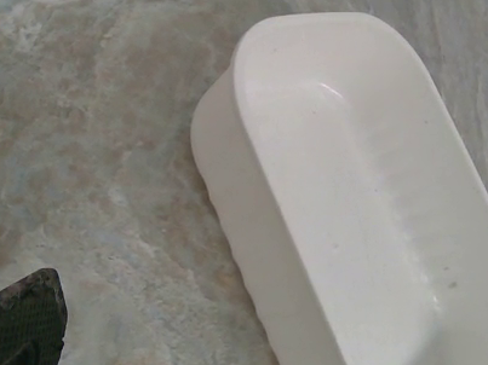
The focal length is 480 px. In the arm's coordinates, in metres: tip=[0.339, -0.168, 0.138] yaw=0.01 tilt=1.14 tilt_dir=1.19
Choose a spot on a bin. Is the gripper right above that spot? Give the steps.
Bin: pixel (360, 201)
Where the gripper would land: (78, 342)
Error right in the image ≈ 0.163 m
Error up in the image ≈ 0.096 m
Image right, in the arm's axes = (cos(yaw), sin(yaw)) = (cos(0.01), sin(0.01)) = (1.000, 0.010)
Image up, in the arm's axes = (-sin(yaw), cos(yaw)) = (-0.010, 1.000)
Move = error right × image right + error up × image up = 0.163 × (1.000, 0.010) + 0.096 × (-0.010, 1.000) = (0.162, 0.098) m
Goal = tip + move = (0.339, -0.168) + (0.162, 0.098) = (0.501, -0.070) m
Distance to move = √(0.162² + 0.098²) = 0.189 m
Lined up (within 0.02 m)? 0.189 ≥ 0.02, so no
